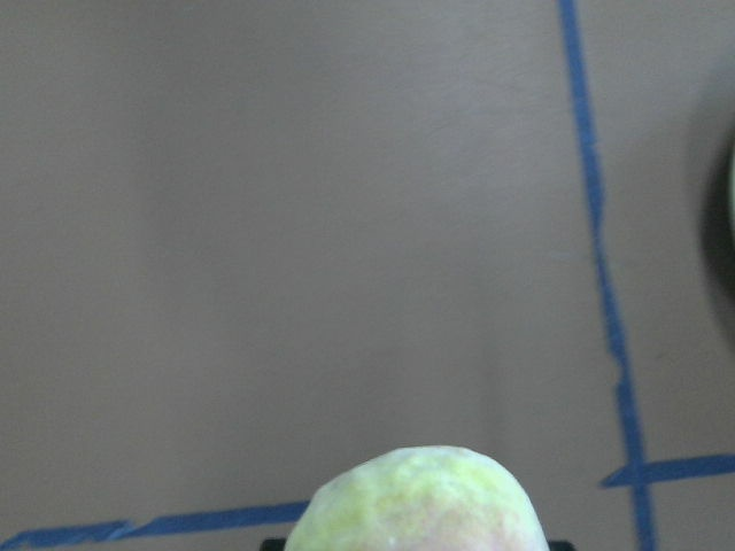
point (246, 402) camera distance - 29.7 centimeters
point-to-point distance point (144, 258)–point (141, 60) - 12.7 centimeters
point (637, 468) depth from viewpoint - 27.5 centimeters
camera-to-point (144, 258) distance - 31.3 centimeters
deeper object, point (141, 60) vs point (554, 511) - point (141, 60)
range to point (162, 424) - 29.9 centimeters
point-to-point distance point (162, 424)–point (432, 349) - 15.7 centimeters
